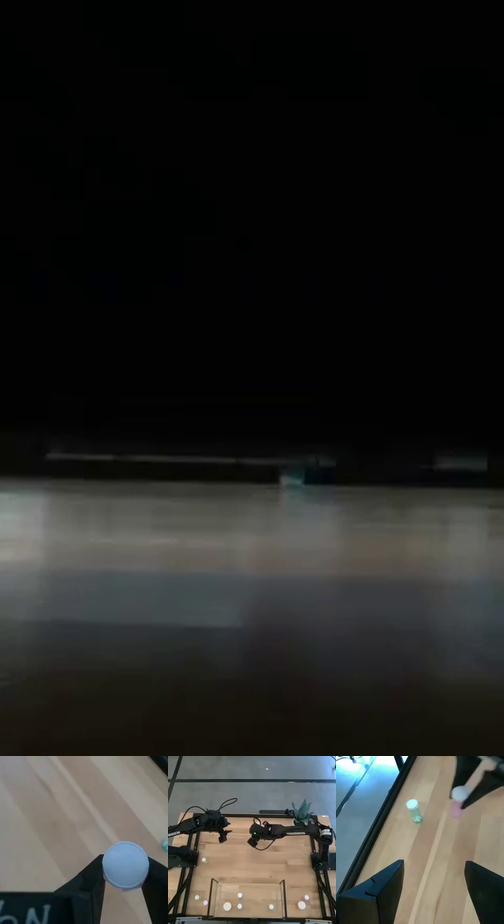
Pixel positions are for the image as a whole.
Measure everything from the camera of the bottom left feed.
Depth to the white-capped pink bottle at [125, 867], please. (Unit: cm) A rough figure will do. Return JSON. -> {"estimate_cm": 8}
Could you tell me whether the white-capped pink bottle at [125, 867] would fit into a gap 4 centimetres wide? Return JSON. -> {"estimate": true}
